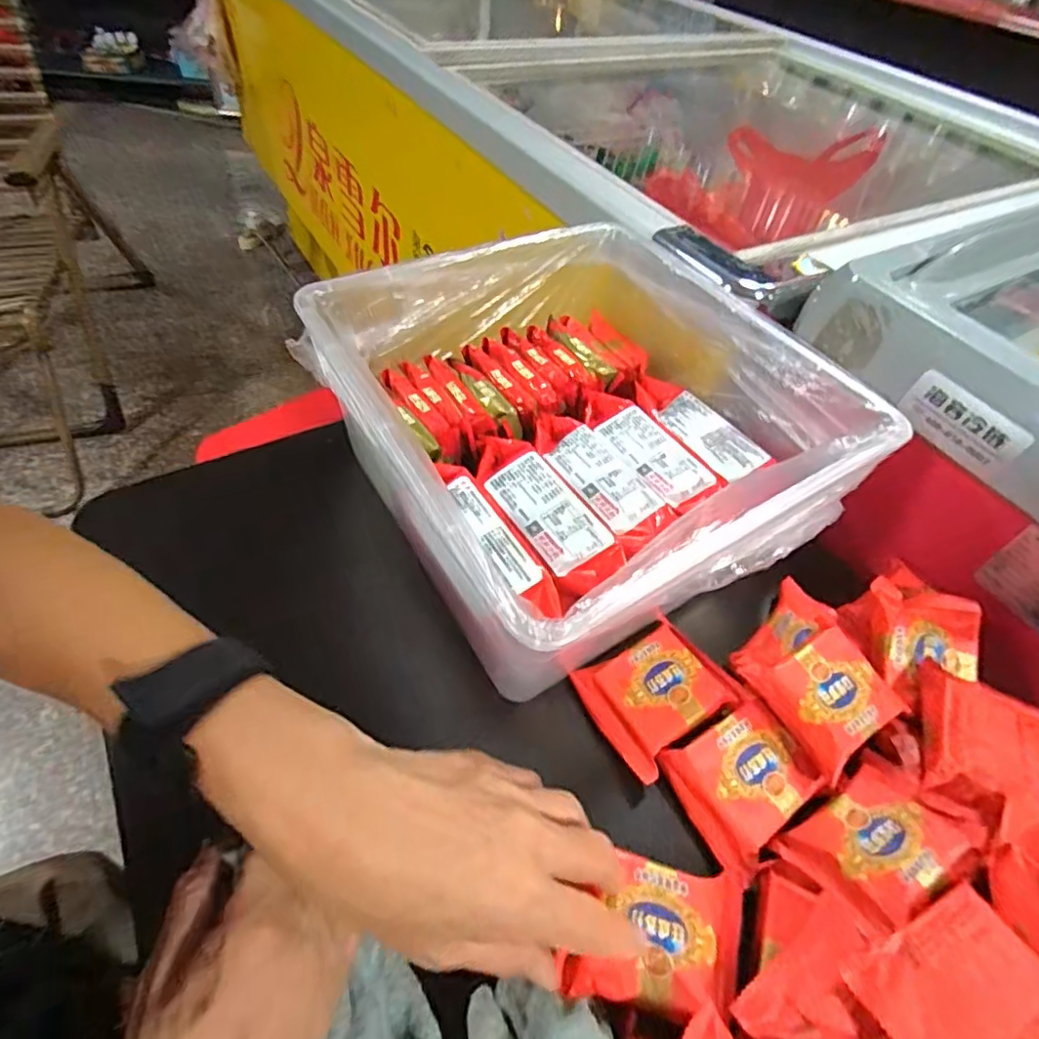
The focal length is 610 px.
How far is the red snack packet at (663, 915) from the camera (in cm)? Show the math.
Endpoints: (557, 954), (736, 984)
Real size ~ 8.6 cm
Size in the image = sqrt((736 - 557)**2 + (984 - 954)**2) = 181 px
Distance = focal length * real size / size in the image = 610 * 8.6 / 181 = 29.0 cm
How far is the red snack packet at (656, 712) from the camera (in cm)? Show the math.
Endpoints: (606, 740), (699, 650)
Real size ~ 8.0 cm
Size in the image = sqrt((699 - 606)**2 + (740 - 650)**2) = 129 px
Distance = focal length * real size / size in the image = 610 * 8.0 / 129 = 37.8 cm
